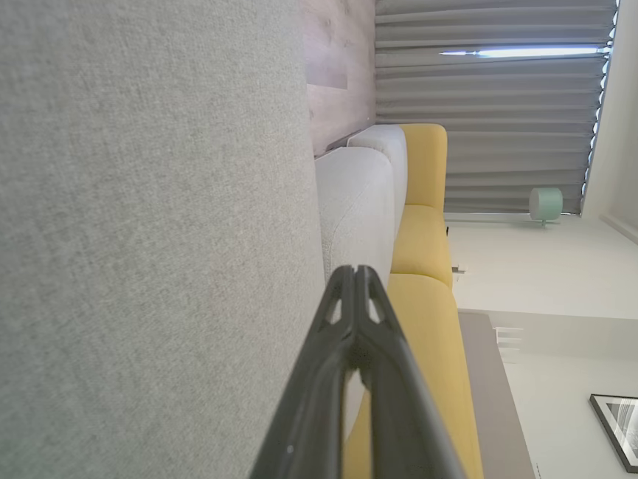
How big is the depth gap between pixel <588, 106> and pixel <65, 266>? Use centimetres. It's 283 cm farther away.
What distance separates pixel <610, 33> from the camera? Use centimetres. Roughly 274 cm from the viewpoint.
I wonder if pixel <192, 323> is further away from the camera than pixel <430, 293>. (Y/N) N
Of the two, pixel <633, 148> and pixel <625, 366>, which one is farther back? Pixel <633, 148> sits farther back.
